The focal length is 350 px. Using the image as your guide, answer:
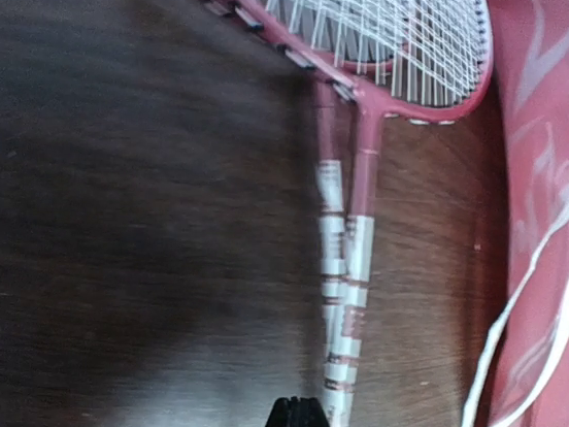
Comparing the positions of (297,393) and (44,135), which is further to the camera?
(297,393)

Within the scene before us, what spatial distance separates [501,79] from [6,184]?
0.402 metres

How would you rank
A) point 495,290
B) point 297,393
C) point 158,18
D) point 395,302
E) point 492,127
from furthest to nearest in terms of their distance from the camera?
point 492,127 → point 495,290 → point 395,302 → point 297,393 → point 158,18

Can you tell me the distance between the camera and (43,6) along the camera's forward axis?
0.291 feet

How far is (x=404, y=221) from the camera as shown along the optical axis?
7.24 inches

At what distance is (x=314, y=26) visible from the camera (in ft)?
0.477

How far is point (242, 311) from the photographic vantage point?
0.408 ft

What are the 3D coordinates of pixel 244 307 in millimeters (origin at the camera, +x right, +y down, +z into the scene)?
(-15, 35, 125)

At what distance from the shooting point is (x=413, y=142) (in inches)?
7.73

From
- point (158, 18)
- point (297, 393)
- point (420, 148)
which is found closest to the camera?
point (158, 18)

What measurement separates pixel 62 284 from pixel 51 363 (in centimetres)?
2.6

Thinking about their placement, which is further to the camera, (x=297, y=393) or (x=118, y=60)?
(x=297, y=393)

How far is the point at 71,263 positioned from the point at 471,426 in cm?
31.5

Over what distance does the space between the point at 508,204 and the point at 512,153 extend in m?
0.051

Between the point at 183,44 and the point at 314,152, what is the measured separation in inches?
2.82

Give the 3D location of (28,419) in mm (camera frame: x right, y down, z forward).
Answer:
(-83, 64, 76)

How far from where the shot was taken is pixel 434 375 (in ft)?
0.639

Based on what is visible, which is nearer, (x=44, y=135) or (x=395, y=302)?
(x=44, y=135)

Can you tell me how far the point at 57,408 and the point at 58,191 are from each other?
2.74 inches

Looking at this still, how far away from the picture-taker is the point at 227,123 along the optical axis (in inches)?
5.04

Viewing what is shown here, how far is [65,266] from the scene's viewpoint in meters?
0.092

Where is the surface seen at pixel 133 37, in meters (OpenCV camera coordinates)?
(-0.055, -0.065, 0.108)

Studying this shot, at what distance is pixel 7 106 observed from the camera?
0.273 ft
